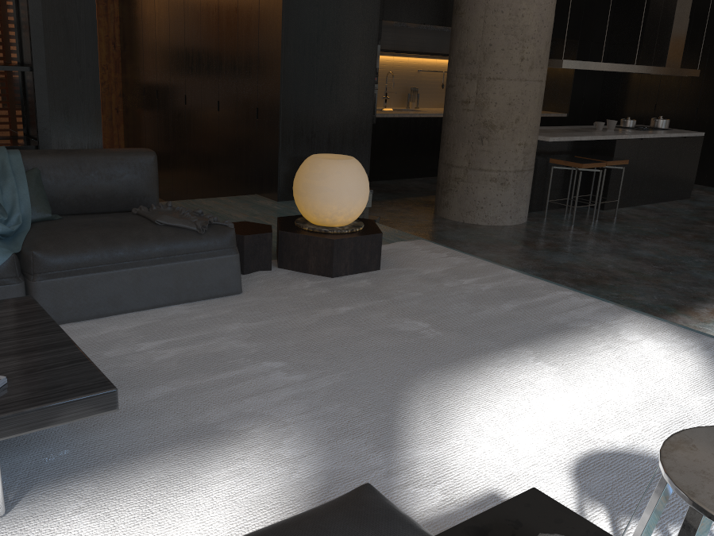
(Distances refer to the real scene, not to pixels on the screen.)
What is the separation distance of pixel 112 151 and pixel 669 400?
9.61ft

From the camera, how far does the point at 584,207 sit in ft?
30.0

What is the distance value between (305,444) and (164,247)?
148 centimetres

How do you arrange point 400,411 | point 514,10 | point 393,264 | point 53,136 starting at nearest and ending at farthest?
1. point 400,411
2. point 393,264
3. point 53,136
4. point 514,10

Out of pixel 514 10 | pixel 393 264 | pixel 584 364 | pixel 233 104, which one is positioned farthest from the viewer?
pixel 514 10

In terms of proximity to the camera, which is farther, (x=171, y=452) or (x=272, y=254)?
(x=272, y=254)

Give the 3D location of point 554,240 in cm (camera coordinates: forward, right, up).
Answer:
(729, 204, 29)

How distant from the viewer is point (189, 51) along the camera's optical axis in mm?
7045

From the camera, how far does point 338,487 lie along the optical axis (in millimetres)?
2078

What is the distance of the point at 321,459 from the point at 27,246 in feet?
5.72

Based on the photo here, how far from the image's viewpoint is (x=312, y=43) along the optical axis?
5.90m

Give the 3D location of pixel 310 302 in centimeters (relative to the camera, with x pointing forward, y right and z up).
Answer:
(364, -24, -18)

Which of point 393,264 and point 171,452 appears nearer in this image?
point 171,452

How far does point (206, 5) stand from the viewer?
664 cm

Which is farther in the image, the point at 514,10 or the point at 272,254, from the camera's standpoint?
the point at 514,10

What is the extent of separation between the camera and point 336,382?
276cm

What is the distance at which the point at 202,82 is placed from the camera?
272 inches

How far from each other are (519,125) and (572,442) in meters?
5.61

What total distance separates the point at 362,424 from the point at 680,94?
1125 cm

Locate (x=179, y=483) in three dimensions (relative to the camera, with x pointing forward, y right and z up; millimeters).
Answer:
(2053, -522, -634)

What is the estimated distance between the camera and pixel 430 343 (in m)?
3.20

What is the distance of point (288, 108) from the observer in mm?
5926

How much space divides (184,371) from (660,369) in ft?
6.65
